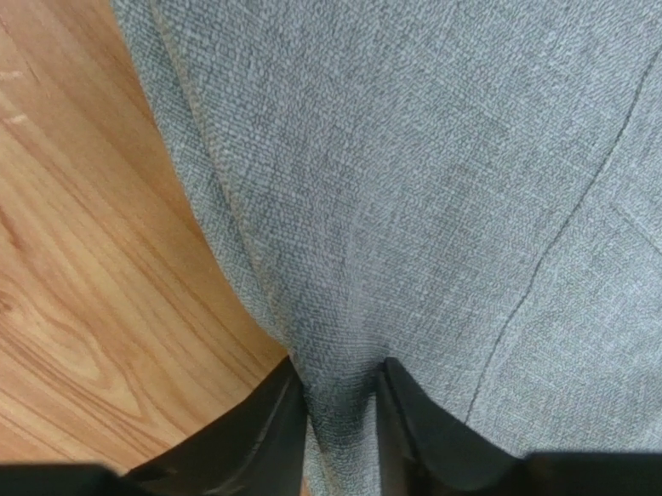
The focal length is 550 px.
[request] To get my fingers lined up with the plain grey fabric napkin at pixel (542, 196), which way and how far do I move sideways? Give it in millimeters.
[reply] 55 mm to the right.
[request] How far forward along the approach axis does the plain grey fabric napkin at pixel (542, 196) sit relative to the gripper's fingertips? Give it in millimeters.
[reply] 36 mm.
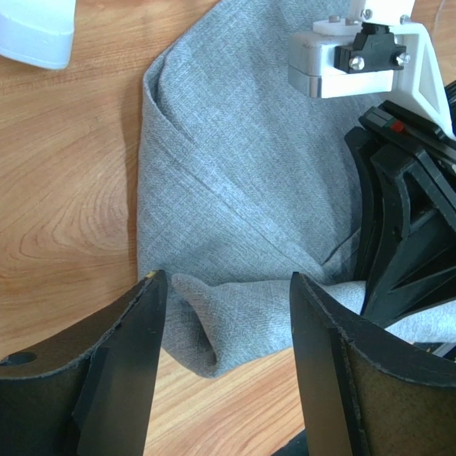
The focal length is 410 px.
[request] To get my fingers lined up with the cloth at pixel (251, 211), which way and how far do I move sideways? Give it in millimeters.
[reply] 12 mm to the right.
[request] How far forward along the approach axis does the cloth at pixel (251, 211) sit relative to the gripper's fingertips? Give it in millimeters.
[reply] 73 mm.
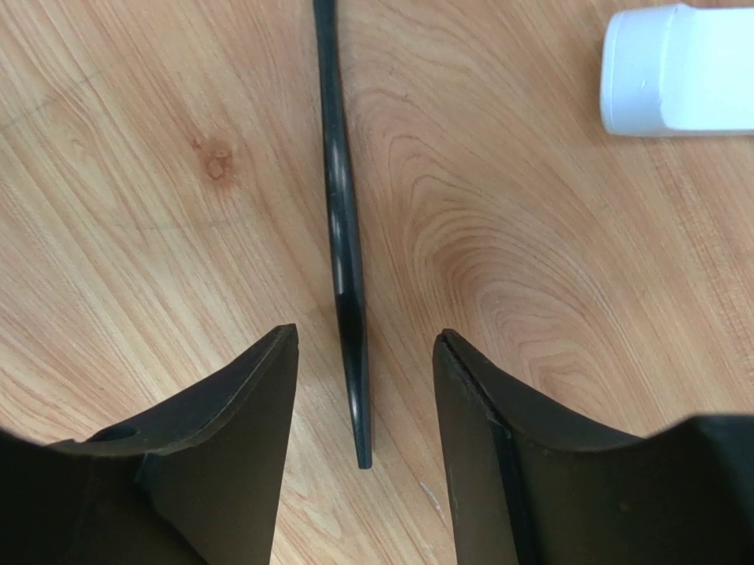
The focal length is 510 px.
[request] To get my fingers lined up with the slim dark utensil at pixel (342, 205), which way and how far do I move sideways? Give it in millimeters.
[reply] 6 mm to the left.
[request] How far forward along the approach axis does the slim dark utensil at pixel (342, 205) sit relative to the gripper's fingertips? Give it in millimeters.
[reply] 31 mm.
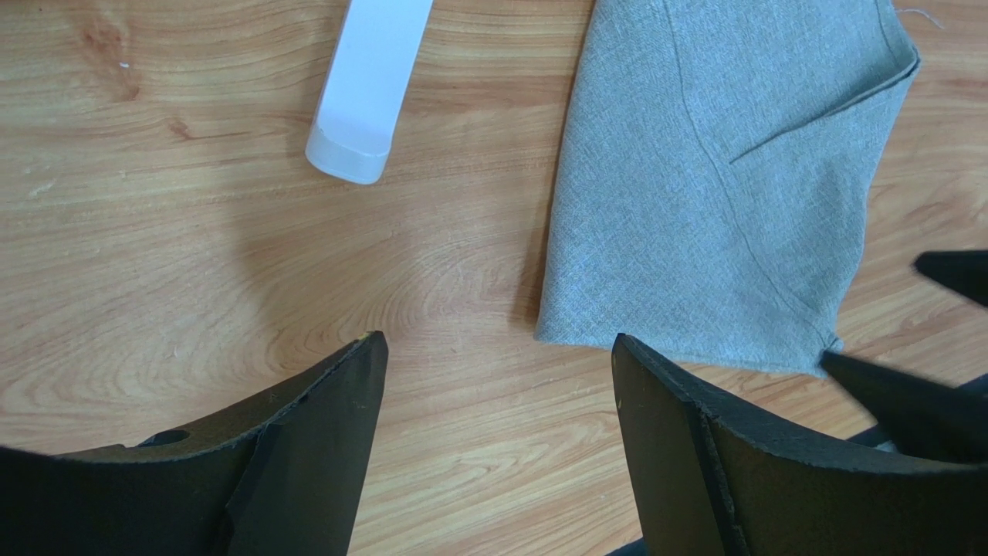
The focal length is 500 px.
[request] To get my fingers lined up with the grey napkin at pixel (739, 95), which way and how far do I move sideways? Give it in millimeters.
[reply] 140 mm to the right.
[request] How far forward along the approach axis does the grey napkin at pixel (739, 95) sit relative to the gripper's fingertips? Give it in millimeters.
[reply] 195 mm.
